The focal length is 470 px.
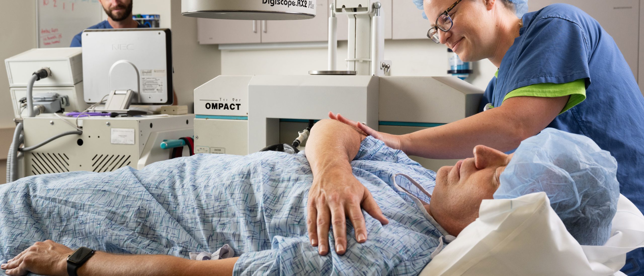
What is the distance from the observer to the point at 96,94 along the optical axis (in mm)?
2182

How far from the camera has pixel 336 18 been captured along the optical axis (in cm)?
160

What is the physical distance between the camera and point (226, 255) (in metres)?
0.96

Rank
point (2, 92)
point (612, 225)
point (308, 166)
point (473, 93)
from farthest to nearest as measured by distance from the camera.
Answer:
1. point (2, 92)
2. point (473, 93)
3. point (308, 166)
4. point (612, 225)

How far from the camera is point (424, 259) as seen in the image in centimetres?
82

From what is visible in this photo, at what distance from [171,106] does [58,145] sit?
494 mm

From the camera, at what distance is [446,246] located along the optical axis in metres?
0.84

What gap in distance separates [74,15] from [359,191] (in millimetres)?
3535

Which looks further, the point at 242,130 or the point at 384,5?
the point at 384,5

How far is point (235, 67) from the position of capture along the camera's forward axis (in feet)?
13.2

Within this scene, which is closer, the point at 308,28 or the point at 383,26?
the point at 383,26

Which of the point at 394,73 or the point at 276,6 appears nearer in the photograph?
the point at 276,6

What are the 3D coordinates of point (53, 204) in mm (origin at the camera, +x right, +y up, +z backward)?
(-579, -144, -1021)

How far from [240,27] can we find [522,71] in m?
2.88

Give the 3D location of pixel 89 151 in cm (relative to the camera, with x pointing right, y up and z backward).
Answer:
(-95, -5, -193)

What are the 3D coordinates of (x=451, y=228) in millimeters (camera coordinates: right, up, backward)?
(250, -175, -912)

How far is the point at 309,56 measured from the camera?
148 inches

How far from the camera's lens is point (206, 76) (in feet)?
13.0

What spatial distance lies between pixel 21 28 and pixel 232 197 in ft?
9.93

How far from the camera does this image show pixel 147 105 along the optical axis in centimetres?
222

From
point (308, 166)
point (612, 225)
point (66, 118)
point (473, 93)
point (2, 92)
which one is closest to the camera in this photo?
point (612, 225)

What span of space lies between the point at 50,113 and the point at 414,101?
5.59 feet

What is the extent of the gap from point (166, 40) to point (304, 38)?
160 centimetres
